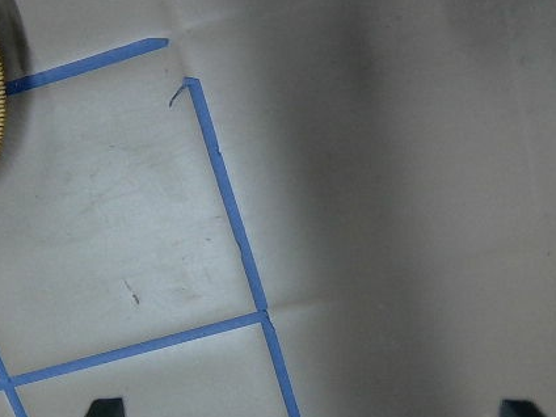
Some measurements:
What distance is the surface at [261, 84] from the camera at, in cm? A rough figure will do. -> 47 centimetres.
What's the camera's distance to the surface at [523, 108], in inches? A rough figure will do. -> 19 inches.
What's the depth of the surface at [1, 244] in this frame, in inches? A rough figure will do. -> 20 inches.
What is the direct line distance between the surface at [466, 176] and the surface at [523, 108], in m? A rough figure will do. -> 0.07 metres.
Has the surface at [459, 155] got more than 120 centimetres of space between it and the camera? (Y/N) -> N.
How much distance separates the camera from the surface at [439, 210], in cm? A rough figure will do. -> 50 centimetres.
